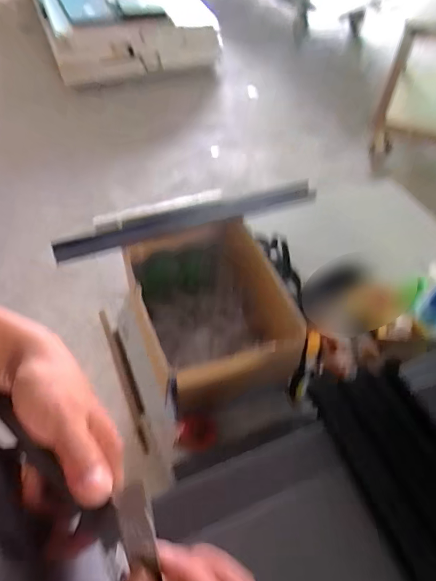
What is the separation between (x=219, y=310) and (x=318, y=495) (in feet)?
1.41

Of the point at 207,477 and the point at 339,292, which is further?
the point at 339,292

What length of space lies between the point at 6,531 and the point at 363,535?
36.6 centimetres

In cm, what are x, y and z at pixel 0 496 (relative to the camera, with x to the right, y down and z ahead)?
(-14.4, 13.7, 25.4)

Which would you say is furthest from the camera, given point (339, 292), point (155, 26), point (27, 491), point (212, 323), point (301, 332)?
point (155, 26)

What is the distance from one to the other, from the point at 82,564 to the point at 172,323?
0.60m

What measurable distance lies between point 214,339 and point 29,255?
6.274 feet

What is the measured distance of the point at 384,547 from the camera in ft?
1.39

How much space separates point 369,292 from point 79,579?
2.536ft

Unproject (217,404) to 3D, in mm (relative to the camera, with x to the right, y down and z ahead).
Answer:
(-1, 201, 691)

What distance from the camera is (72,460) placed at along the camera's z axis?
0.764 ft

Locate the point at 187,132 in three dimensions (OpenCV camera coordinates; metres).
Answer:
(-0.202, -1.032, 2.678)

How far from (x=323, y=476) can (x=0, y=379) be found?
1.167ft

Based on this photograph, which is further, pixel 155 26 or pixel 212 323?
pixel 155 26

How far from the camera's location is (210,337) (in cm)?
82.0

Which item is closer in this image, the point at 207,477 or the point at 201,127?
the point at 207,477

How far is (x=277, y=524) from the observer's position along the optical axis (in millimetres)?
438

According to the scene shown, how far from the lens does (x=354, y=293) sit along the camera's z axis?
0.88 m

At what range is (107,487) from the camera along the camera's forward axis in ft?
0.73

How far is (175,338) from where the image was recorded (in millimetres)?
842

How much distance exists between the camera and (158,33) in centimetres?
244.1

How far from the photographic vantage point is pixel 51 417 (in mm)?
253

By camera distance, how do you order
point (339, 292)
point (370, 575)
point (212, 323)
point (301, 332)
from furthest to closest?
point (339, 292), point (212, 323), point (301, 332), point (370, 575)
